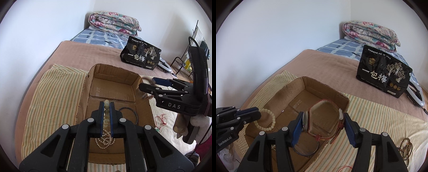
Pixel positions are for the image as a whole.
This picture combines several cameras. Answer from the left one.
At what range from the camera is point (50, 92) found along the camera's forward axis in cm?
20.9

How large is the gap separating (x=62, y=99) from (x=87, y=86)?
87 mm

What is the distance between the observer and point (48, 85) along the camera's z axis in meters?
0.221

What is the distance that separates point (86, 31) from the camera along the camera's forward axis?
2.773 feet

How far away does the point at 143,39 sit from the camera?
4.689ft

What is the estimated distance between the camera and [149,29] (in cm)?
123.9

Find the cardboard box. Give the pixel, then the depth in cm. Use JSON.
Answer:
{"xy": [84, 92], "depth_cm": 18.9}

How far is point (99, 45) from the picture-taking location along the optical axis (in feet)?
1.661

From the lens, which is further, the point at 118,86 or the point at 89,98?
the point at 118,86

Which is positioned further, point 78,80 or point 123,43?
point 123,43

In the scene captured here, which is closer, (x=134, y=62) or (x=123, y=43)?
(x=134, y=62)

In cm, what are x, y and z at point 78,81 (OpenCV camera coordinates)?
(-9.4, -0.4, 26.3)

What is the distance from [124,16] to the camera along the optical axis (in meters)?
0.785

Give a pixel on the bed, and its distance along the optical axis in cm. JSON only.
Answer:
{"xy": [79, 55], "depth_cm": 38.3}

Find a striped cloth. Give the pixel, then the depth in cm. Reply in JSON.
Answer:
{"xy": [52, 99], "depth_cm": 20.0}

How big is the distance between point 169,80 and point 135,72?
0.234 meters

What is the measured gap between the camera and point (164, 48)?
1.512m

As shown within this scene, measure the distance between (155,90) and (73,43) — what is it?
1.691 feet

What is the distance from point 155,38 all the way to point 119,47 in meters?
1.446

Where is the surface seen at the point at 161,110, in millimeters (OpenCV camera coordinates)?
(223, 111, 261)
